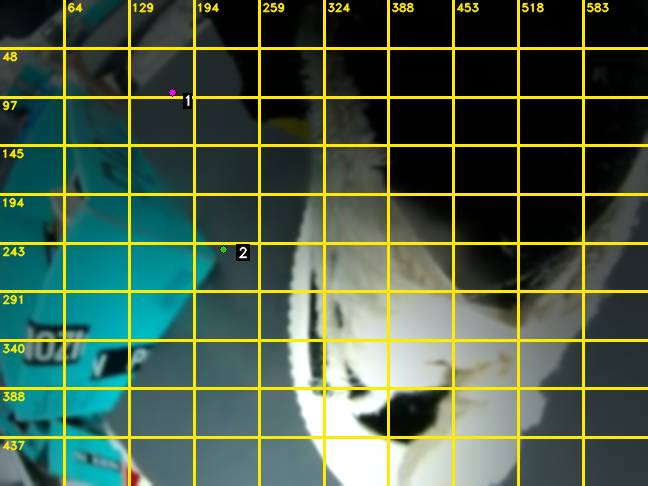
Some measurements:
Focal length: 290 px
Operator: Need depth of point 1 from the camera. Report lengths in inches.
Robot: 15.0 inches.
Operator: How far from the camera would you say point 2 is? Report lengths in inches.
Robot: 10.8 inches.
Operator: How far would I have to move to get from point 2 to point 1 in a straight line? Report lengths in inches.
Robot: 12.5 inches.
